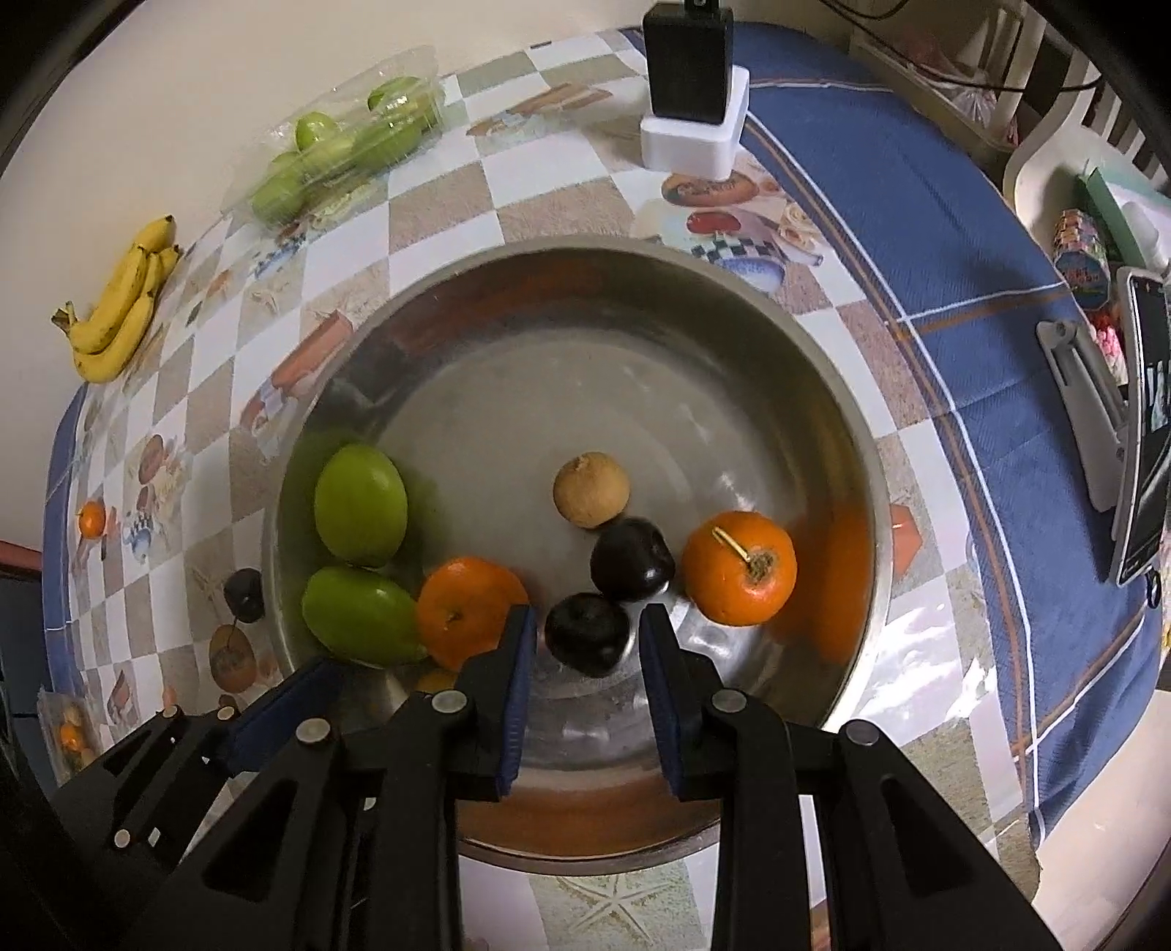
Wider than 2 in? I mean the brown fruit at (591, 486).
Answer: Nope
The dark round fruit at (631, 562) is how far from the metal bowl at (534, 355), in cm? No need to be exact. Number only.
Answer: 10
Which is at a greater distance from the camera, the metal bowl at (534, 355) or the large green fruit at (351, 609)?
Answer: metal bowl
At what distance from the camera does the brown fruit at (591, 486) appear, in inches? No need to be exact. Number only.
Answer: 6
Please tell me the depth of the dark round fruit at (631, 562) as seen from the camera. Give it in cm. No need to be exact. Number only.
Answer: 14
